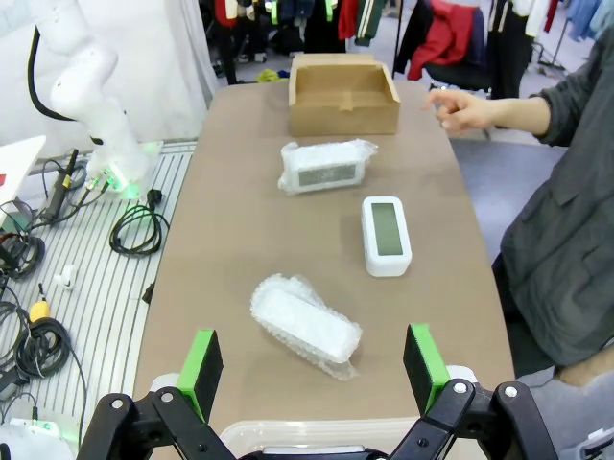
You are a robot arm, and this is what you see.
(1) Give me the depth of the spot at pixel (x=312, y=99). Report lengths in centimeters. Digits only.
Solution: 86.3
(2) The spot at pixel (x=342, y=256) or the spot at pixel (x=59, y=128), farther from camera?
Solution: spot at pixel (x=59, y=128)
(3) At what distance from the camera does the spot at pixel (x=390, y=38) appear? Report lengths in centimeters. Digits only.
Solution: 300.8
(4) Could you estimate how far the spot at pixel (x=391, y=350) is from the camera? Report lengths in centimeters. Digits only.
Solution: 49.6
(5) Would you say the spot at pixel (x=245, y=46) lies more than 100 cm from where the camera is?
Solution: Yep.
